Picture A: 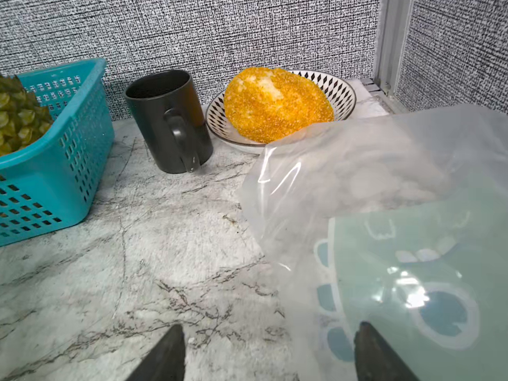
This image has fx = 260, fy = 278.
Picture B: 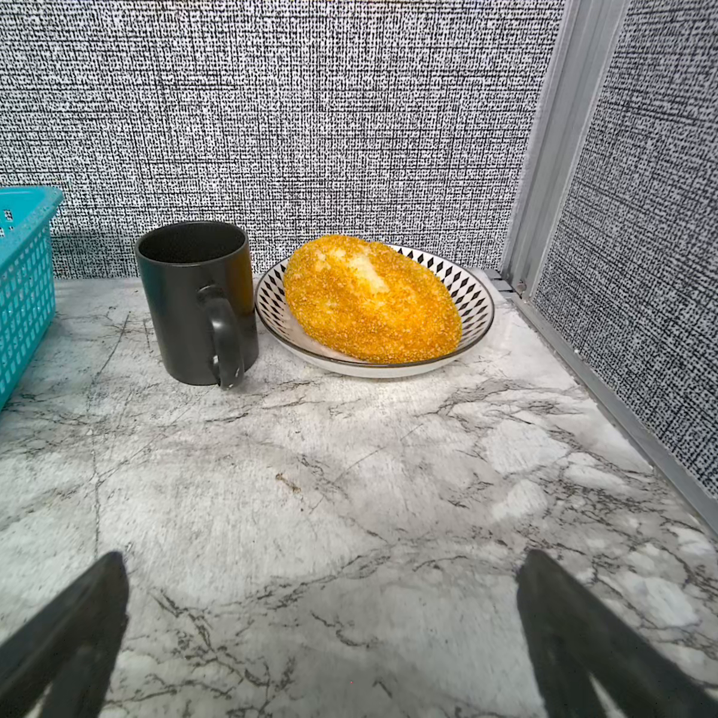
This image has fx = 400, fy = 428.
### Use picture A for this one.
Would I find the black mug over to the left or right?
Left.

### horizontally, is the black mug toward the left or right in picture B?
Left.

